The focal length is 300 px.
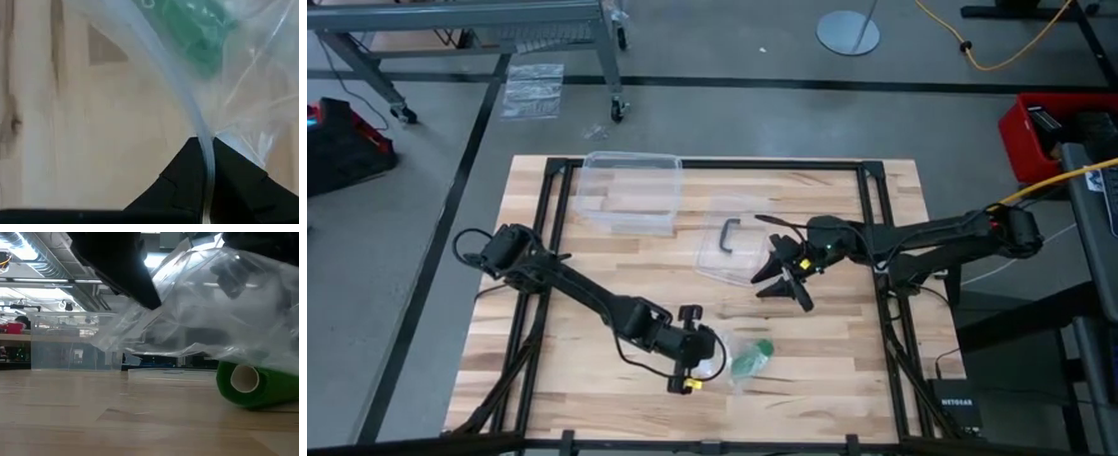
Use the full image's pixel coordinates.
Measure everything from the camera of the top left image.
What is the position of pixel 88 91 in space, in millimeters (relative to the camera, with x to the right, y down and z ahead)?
(-40, -13, 199)

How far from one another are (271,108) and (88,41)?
131 millimetres

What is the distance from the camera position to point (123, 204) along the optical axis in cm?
18.2

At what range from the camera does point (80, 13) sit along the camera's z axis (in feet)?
0.70

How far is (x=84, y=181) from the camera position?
0.19 meters

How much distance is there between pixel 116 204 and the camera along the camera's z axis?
18.2 cm

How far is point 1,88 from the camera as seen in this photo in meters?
0.20

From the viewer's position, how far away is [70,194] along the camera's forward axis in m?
0.18

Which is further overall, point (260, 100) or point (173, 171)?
point (260, 100)

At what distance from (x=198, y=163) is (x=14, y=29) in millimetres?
182

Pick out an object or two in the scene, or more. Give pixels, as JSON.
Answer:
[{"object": "clear plastic bag", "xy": [257, 70]}]

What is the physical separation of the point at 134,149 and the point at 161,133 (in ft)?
0.07

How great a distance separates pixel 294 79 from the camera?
19.6cm

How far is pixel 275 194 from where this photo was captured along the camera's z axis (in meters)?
0.06

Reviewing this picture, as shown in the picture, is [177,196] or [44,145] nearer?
[177,196]

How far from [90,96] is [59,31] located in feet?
0.17

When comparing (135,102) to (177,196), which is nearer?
(177,196)

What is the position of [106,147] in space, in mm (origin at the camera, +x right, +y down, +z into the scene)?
(-27, 22, 190)
